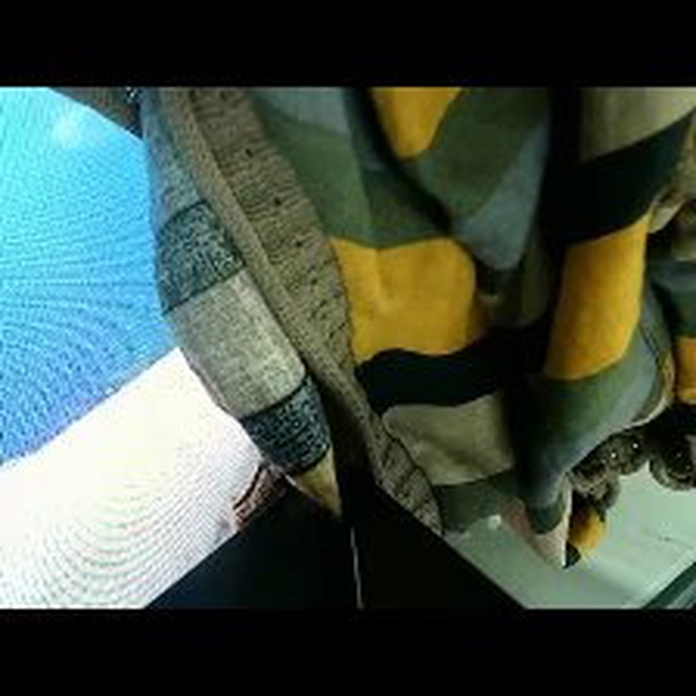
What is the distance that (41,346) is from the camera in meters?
0.149

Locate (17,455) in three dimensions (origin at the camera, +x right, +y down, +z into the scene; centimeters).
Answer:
(-6.3, 1.9, 15.3)

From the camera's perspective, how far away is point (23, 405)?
150mm

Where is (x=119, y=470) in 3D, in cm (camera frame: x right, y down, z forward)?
(-4.7, 2.5, 17.2)

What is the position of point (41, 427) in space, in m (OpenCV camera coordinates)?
(-0.059, 0.014, 0.155)

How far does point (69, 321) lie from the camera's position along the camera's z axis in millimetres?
152

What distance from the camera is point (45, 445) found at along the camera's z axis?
0.514ft

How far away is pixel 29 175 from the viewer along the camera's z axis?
0.447 ft

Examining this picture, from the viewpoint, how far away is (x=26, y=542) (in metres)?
0.161

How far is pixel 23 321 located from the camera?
0.145 m

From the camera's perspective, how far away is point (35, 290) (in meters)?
0.145

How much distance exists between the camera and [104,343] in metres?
0.158
